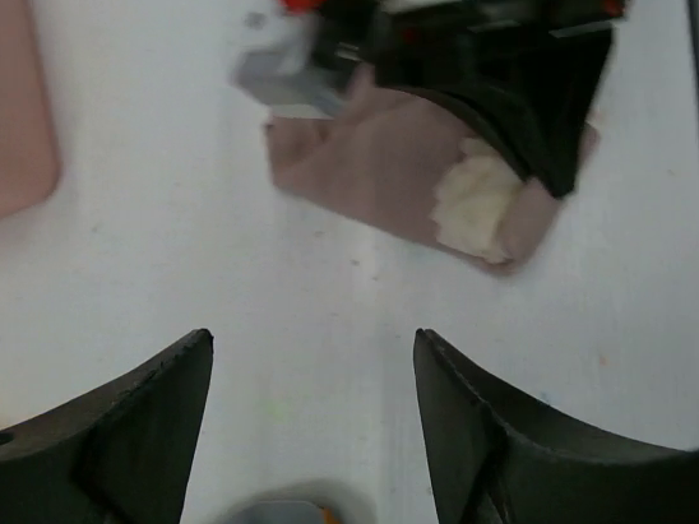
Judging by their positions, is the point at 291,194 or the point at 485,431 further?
the point at 291,194

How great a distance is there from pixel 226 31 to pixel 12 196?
18.2cm

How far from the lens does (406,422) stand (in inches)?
11.12

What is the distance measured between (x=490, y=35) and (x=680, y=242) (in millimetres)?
162

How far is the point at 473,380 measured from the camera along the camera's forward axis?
10.3 centimetres

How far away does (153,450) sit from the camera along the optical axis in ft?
0.32

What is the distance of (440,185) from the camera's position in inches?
11.33

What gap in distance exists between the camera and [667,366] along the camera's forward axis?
254 millimetres

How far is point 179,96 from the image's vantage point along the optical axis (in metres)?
0.34

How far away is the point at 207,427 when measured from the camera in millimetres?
312

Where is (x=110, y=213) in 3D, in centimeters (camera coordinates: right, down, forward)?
(-16.7, -3.4, 34.3)

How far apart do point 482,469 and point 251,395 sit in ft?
0.79

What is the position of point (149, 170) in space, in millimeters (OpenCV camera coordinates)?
(-137, -63, 338)

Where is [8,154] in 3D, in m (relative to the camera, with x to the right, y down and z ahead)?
(-0.214, -0.067, 0.305)

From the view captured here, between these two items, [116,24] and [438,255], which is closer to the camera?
[438,255]

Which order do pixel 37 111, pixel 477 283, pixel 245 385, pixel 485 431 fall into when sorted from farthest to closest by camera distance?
pixel 37 111 > pixel 245 385 > pixel 477 283 > pixel 485 431

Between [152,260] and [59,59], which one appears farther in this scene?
[59,59]

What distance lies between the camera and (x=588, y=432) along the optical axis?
7.7cm

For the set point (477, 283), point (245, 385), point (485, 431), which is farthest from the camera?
point (245, 385)

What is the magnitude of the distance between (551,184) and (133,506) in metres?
0.23

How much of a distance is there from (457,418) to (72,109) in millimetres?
373

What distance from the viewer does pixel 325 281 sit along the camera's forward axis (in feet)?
0.99

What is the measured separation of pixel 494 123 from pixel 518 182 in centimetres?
6.0
